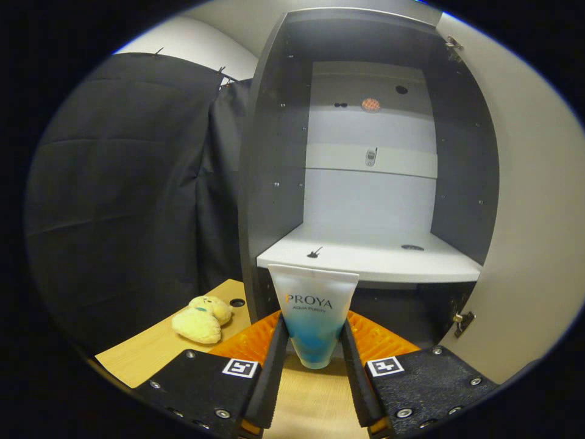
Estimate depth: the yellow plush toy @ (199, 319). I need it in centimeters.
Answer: 39.1cm
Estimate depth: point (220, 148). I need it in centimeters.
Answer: 88.0cm
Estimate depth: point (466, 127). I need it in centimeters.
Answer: 22.1cm
